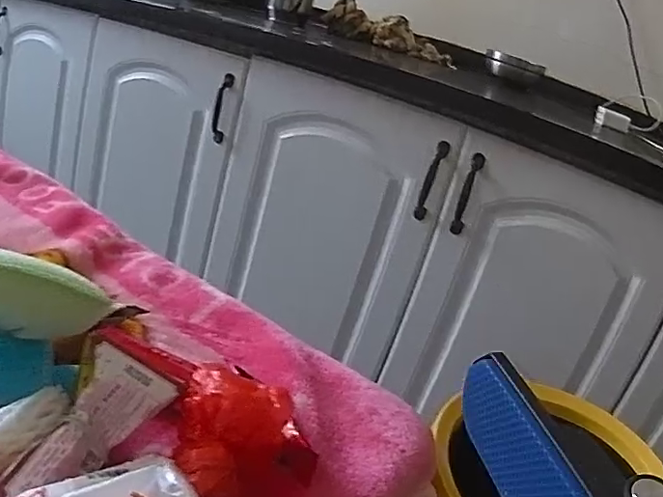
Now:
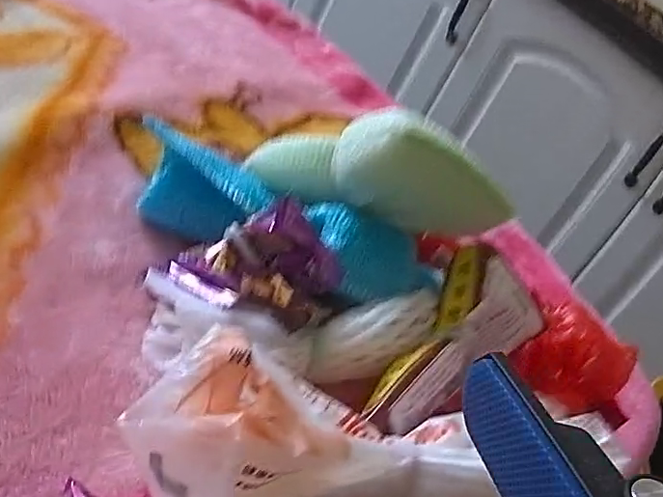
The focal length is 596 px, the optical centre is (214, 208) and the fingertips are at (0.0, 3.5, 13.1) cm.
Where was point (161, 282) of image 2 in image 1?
out of view
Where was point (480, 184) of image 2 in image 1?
[66, 289]
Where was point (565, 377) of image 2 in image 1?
[203, 433]
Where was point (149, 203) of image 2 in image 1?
out of view
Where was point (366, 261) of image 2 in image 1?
out of view
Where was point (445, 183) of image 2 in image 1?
[35, 295]
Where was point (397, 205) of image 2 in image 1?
[12, 322]
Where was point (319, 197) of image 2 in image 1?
out of view
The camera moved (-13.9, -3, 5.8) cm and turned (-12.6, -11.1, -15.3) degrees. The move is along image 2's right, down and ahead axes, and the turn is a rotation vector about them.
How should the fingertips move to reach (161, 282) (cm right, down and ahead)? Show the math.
Match in image 1: out of view, so can't triangulate
Estimated depth ≈ 22.9 cm
Right of the camera = (x - centre x) × depth / focal length = (161 - 214) × 22.9 / 596 = -2.0 cm
Down from the camera = (y - centre y) × depth / focal length = (282 - 208) × 22.9 / 596 = 2.8 cm
From the fingertips = (right, down, depth) - fingertips = (-2.0, 2.8, 22.9) - (0.0, 3.5, 13.1) = (-2.0, -0.7, 9.8) cm
Between the fingers? no
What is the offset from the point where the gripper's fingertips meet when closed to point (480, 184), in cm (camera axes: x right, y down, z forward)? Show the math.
Match in image 1: (66, 289)
Lens distortion: too large to triangulate
Estimated depth ≈ 24.7 cm
Right of the camera ≈ 11.8 cm
Down from the camera ≈ -1.0 cm
From the fingertips = (right, down, depth) - fingertips = (11.8, -1.0, 24.7) - (0.0, 3.5, 13.1) = (11.8, -4.5, 11.6) cm
Between the fingers? no
